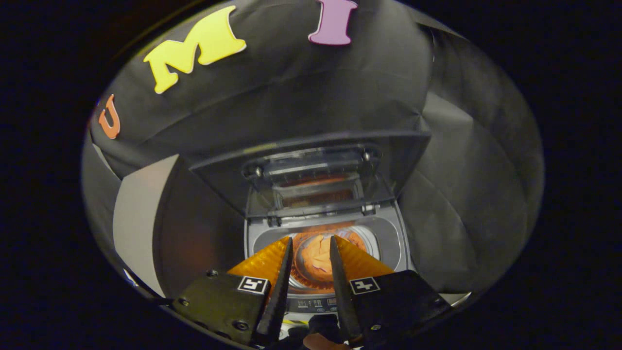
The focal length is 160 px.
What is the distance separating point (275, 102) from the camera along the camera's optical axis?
19.61 inches

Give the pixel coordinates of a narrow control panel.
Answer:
(316, 304)

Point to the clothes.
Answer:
[316,257]

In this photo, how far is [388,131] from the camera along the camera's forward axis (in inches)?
7.19

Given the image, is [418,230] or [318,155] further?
[418,230]

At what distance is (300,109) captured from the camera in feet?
1.843

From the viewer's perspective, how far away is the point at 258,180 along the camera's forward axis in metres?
0.225

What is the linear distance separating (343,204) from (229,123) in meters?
0.532

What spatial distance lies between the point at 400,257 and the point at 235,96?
2.314 ft

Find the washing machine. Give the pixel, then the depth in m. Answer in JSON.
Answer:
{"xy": [393, 243], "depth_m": 0.279}

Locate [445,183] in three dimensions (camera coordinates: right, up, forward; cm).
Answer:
(51.1, -2.7, 45.4)

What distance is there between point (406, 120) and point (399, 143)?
452 mm

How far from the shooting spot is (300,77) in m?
0.429

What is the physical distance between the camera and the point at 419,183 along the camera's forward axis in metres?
0.595

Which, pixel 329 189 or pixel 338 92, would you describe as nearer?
pixel 329 189

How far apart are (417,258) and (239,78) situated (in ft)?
4.297

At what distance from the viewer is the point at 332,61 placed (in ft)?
1.288

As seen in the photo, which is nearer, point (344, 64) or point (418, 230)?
point (344, 64)

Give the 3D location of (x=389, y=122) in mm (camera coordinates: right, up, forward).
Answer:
(313, 263, 566)

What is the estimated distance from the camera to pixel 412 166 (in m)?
0.240
